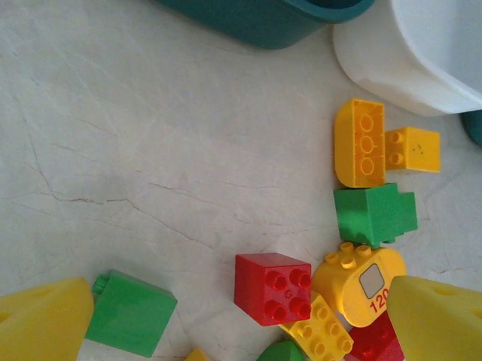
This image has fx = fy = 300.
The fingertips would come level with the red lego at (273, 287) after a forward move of 1.9 in.
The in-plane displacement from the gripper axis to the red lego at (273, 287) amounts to 0.7 in to the right and 1.8 in down.
